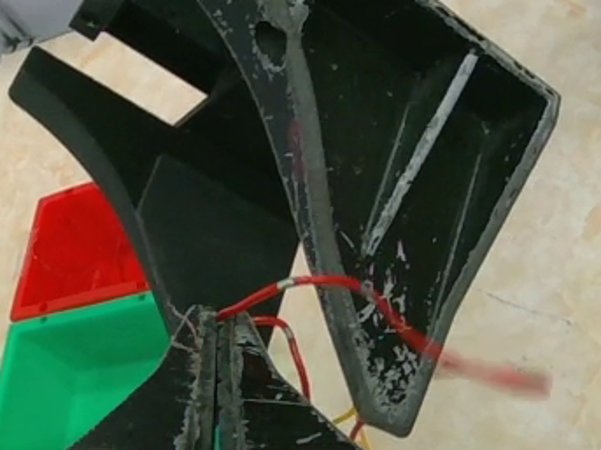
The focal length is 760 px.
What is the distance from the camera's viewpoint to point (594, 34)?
23.10 inches

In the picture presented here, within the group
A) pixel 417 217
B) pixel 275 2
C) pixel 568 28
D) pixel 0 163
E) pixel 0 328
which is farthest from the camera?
pixel 0 163

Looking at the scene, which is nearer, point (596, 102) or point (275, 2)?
point (275, 2)

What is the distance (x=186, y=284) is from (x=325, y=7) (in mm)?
92

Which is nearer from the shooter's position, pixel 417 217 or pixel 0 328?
pixel 417 217

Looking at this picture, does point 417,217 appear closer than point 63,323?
Yes

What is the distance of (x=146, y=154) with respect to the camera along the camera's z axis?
0.22 m

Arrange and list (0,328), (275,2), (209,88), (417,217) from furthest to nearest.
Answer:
(0,328), (209,88), (417,217), (275,2)

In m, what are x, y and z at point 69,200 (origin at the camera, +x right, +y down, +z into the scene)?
(-0.195, -0.021, 0.620)

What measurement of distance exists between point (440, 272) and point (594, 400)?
0.33 m

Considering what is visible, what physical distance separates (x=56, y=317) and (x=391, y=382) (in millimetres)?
445

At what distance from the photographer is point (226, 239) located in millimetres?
227

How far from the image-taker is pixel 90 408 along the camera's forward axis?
587 mm

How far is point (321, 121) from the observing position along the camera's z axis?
0.15 meters

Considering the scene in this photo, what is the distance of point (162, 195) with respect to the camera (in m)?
0.22

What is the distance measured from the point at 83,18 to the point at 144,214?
0.06 metres

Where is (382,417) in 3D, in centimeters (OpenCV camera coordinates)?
(1.6, 3.7, 14.9)

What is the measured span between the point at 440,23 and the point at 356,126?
0.03 meters

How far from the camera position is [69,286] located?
626 mm

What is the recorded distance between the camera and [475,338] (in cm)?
49.7

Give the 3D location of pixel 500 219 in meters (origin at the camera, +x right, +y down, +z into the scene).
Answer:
(0.041, -0.001, 0.162)

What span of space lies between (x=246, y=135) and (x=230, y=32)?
0.262 ft

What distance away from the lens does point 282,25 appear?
0.456 feet
